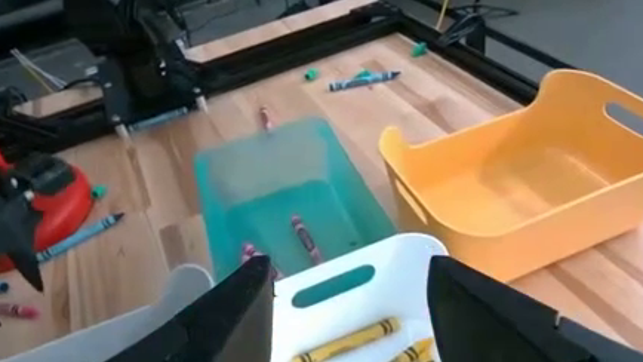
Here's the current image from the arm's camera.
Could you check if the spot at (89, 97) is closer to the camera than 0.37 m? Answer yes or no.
No
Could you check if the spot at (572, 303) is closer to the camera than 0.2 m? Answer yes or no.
No
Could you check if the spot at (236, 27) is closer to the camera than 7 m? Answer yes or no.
Yes
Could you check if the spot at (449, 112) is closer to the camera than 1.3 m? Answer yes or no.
Yes
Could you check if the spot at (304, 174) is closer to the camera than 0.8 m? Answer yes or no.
Yes
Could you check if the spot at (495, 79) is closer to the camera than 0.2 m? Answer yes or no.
No
